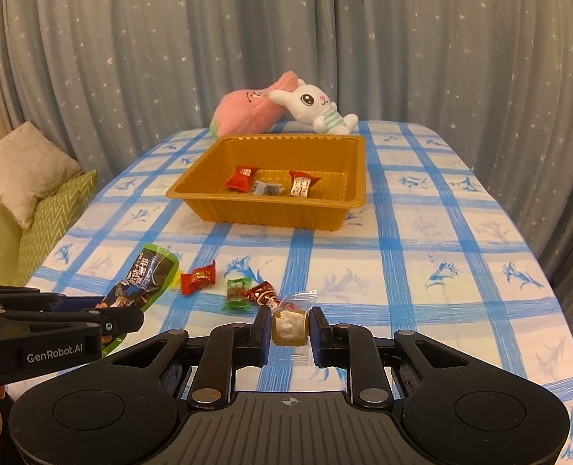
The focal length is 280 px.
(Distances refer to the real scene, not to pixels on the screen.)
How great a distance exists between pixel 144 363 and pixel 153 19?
1.023 meters

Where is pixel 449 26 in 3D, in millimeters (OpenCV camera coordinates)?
(480, -621, 578)

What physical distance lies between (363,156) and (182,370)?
15.83 inches

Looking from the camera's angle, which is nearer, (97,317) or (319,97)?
(97,317)

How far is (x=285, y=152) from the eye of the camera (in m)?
0.510

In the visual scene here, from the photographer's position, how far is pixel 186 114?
2.889ft

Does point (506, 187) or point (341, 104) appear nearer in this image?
point (341, 104)

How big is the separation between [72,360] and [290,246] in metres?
0.298

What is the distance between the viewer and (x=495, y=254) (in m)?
0.312

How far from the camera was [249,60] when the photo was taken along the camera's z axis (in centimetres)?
79.5

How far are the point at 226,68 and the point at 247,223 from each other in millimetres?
641

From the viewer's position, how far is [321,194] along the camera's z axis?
0.454 metres

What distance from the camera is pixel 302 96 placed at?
55.9 centimetres

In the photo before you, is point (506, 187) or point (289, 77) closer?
point (289, 77)

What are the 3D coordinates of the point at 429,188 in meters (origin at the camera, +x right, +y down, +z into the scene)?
(0.248, -0.079, 0.451)

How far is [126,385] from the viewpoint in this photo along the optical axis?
0.174 ft

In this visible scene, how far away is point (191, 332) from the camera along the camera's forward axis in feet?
0.901
